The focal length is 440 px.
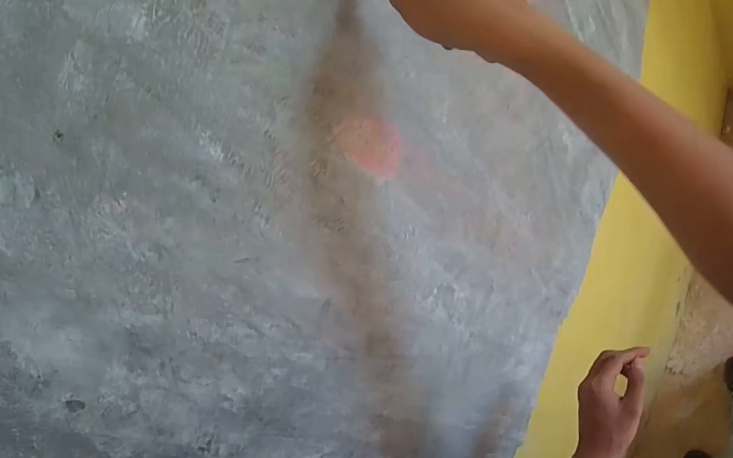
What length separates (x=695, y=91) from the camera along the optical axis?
139.6 centimetres

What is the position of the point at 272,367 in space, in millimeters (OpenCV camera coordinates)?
(-78, 107, 330)

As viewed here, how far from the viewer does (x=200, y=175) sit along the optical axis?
0.278 meters

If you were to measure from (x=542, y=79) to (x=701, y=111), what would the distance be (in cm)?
180.9

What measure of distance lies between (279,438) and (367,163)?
9.52 inches

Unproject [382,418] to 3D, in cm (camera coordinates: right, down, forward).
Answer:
(0.9, 18.8, 41.2)

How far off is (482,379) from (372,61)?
0.385 meters

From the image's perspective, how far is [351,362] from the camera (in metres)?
0.379

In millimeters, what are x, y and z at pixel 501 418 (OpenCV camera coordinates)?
(176, 267, 551)

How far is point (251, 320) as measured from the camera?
0.316 meters

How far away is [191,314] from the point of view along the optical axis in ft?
0.936

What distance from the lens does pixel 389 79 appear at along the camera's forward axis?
0.360 meters

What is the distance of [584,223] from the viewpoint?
0.613m

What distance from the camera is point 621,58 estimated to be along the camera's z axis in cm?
64.4

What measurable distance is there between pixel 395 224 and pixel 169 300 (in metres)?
0.203

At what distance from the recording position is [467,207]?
446mm
